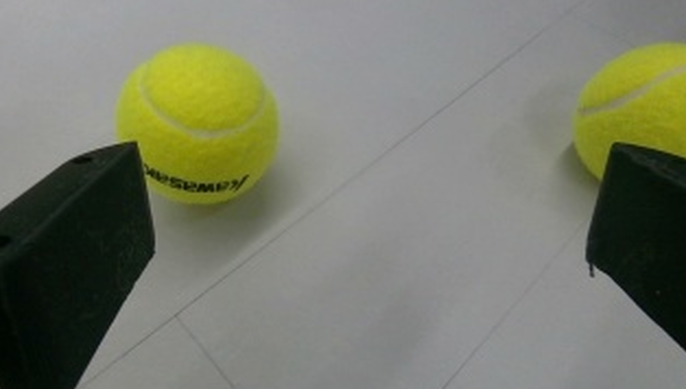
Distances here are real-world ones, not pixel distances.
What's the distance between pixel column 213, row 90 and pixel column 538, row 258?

Around 15 centimetres

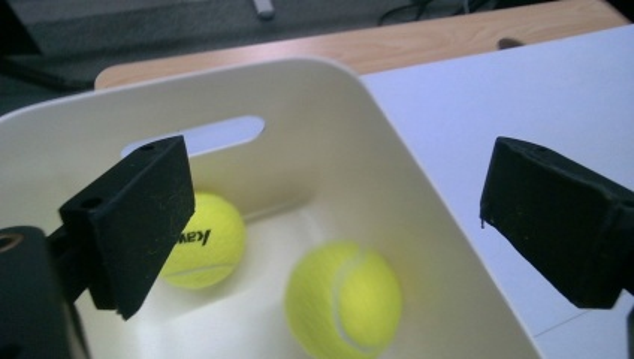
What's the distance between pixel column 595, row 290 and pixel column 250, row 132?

Around 28 centimetres

